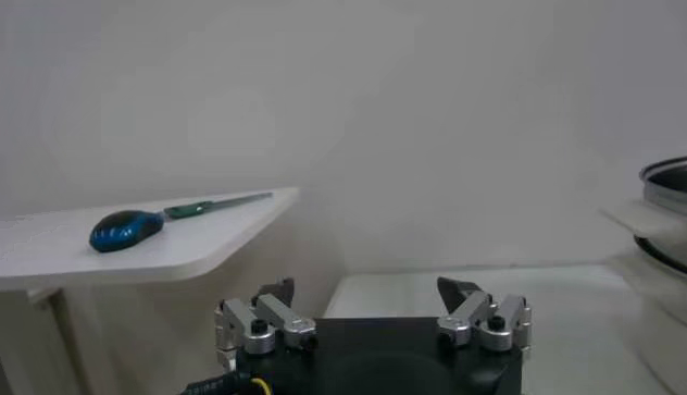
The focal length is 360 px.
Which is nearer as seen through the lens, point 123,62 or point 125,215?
point 125,215

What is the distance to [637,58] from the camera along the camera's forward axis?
0.563 metres

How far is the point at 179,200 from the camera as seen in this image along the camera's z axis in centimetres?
70.8

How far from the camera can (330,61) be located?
64.6 cm

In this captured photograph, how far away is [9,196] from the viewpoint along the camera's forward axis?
851 mm

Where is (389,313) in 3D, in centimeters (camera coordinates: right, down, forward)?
(7.6, 19.1, 58.4)

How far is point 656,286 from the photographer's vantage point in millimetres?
329

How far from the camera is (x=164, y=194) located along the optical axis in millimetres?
773

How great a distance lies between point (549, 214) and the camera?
0.650m

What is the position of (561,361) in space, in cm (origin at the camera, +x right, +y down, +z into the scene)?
(26.5, 19.9, 42.5)

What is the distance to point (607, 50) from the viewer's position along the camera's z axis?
56.9 centimetres

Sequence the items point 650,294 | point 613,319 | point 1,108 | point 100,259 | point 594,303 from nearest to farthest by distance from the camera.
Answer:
1. point 650,294
2. point 100,259
3. point 613,319
4. point 594,303
5. point 1,108

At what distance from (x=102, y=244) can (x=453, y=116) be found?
0.559 m

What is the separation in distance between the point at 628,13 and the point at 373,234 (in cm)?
55.6

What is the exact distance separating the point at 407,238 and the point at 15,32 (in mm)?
894

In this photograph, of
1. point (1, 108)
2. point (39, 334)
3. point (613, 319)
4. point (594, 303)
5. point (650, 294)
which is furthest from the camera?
point (1, 108)

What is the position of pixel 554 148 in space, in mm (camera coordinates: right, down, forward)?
(372, -86, 620)

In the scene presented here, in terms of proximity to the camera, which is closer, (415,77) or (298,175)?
(415,77)

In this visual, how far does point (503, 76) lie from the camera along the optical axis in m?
0.604

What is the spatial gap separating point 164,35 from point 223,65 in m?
0.129

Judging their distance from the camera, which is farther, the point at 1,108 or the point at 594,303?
the point at 1,108

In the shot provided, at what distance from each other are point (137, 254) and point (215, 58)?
0.439 meters

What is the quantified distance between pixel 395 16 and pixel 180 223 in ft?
1.575
